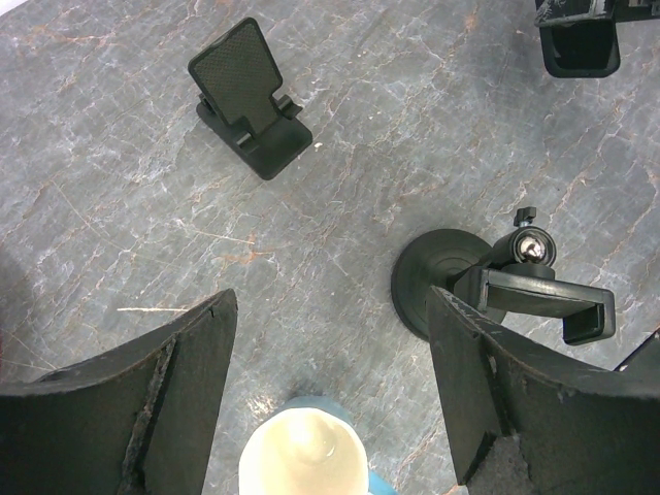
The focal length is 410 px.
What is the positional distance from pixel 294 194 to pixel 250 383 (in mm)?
187

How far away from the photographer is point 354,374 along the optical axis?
37.3 cm

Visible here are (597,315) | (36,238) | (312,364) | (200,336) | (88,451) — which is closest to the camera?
(88,451)

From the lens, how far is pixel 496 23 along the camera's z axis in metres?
0.46

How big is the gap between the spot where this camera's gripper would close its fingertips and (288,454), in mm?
242

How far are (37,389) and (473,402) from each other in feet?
0.29

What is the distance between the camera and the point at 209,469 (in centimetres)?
35.5

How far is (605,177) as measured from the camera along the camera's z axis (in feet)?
1.37

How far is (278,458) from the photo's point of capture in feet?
1.02

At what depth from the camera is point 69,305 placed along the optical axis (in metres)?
0.39

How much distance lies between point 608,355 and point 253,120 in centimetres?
39.9

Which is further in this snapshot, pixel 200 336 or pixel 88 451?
pixel 200 336

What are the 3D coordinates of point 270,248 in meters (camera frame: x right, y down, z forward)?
(-0.064, -0.001, 0.399)

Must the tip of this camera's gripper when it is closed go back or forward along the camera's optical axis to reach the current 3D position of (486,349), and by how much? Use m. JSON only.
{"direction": "back", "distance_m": 0.059}

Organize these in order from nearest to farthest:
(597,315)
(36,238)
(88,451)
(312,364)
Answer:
(88,451)
(597,315)
(312,364)
(36,238)

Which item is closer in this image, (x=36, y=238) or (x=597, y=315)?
(x=597, y=315)

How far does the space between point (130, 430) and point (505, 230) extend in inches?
15.48

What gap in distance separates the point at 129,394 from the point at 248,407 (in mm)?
317

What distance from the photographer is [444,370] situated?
12.2 centimetres

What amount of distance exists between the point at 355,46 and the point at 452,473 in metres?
0.44

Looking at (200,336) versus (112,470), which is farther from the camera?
(200,336)

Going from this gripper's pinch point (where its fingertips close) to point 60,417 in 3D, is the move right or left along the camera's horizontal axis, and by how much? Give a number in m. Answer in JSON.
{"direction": "left", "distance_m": 0.038}

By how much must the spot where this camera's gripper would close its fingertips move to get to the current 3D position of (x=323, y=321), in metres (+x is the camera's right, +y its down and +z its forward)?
(-0.011, 0.050, 0.235)

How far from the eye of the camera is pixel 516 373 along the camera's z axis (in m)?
0.07

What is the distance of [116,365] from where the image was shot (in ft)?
0.27

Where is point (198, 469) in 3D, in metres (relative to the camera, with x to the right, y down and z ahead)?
(-0.038, 0.061, 0.110)

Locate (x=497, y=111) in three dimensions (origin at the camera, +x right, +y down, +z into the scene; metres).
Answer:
(0.174, -0.147, 0.433)
